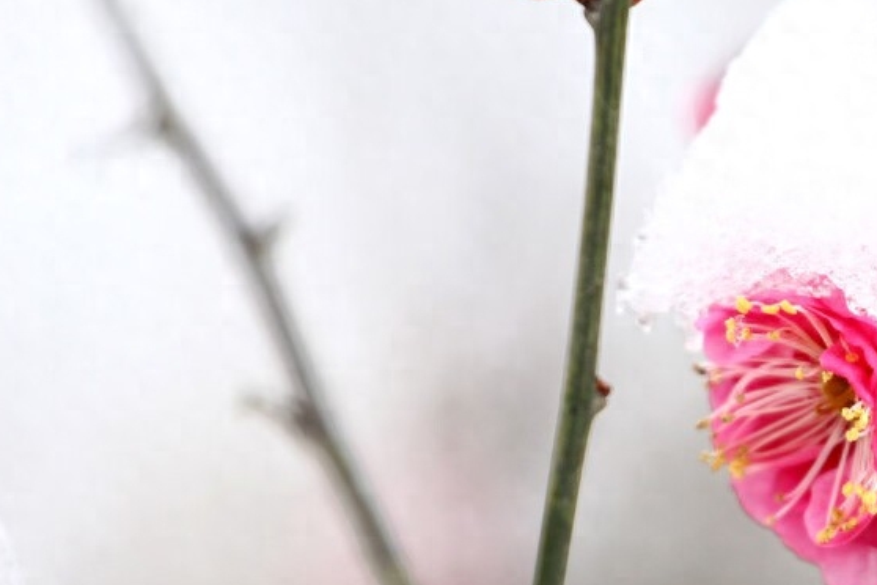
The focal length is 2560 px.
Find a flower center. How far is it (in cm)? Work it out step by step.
Pixel: (794, 412)
Edge pixels: (739, 298), (851, 530)
Apparent size = √((851 − 739)² + (530 − 298)²) = 258 px
True size ≈ 2.1 cm
Depth = focal length × true size / apparent size = 2560 × 2.1 / 258 = 20.8 cm
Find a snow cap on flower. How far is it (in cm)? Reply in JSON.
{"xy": [802, 167], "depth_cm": 18.7}
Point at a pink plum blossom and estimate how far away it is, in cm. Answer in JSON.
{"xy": [862, 415], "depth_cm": 19.3}
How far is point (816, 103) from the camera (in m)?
0.189
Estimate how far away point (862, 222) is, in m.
0.183
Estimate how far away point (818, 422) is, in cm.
21.5
